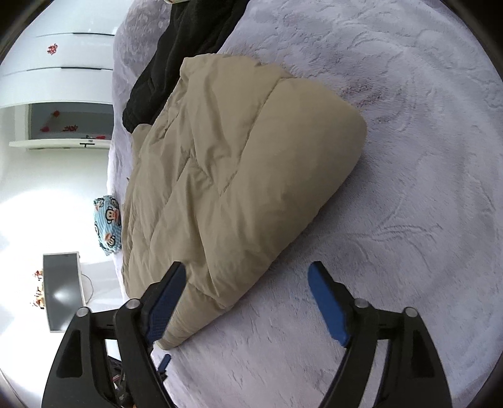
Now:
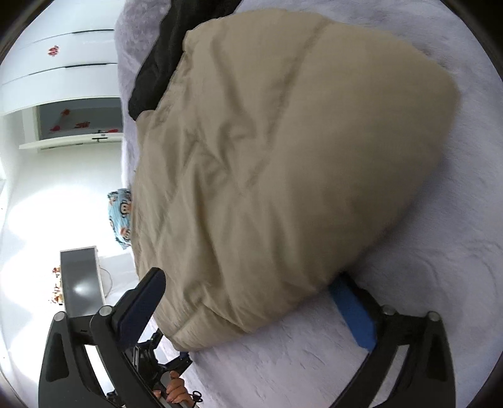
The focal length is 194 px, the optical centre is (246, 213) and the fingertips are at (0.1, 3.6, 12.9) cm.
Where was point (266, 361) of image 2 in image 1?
[239, 342]
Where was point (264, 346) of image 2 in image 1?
[237, 327]
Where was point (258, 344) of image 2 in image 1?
[232, 326]
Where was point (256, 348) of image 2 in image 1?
[230, 331]
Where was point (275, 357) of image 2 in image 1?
[247, 336]
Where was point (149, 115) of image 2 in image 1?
[145, 128]
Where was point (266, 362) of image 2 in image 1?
[239, 343]
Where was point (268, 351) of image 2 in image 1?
[240, 331]
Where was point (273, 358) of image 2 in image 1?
[245, 338]
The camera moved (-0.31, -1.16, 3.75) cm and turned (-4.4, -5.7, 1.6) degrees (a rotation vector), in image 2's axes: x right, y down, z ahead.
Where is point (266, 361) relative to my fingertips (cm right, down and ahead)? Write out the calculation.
Same point in image 1: (239, 342)
Lens distortion: too large to triangulate
Depth by eye ≈ 12.2 cm
Right of the camera ≈ 1.5 cm
Down from the camera ≈ 11.9 cm
Offset = (right, down, depth) - fingertips = (1.5, 11.9, 12.2) - (0.1, 3.6, 12.9) = (1.4, 8.3, -0.7) cm
Would the fingertips close on that exact spot? no
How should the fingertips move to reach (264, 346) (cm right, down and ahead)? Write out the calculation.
Same point in image 1: (237, 327)
Lens distortion: too large to triangulate
Depth by eye ≈ 12.3 cm
Right of the camera ≈ 1.4 cm
Down from the camera ≈ 10.2 cm
Offset = (right, down, depth) - fingertips = (1.4, 10.2, 12.3) - (0.1, 3.6, 12.9) = (1.3, 6.6, -0.6) cm
Would the fingertips close on that exact spot? no
